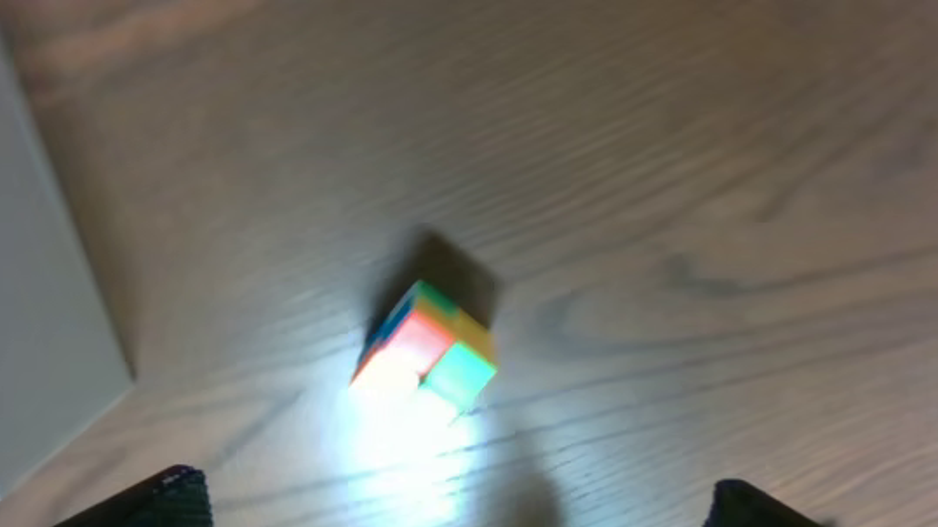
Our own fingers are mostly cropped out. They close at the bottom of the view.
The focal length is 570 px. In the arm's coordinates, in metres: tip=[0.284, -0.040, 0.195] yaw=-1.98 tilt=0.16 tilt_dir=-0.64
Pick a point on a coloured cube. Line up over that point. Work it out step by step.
Coloured cube: at (430, 346)
Spot straight below the gripper: (442, 269)
Error right in the picture ~ -0.005 m
Error up in the picture ~ -0.026 m
Picture right, in the arm's axes = (cos(yaw), sin(yaw)) = (cos(-1.98), sin(-1.98)) = (-0.398, -0.917)
Picture up, in the arm's axes = (-sin(yaw), cos(yaw)) = (0.917, -0.398)
Move = error right * picture right + error up * picture up = -0.005 * (-0.398, -0.917) + (-0.026) * (0.917, -0.398) = (-0.022, 0.015) m
Goal = tip + move = (0.284, -0.040) + (-0.022, 0.015) = (0.262, -0.025) m
Distance to move = sqrt((-0.022)**2 + 0.015**2) = 0.027 m
Lined up already (within 0.02 m)? 0.027 >= 0.02, so no
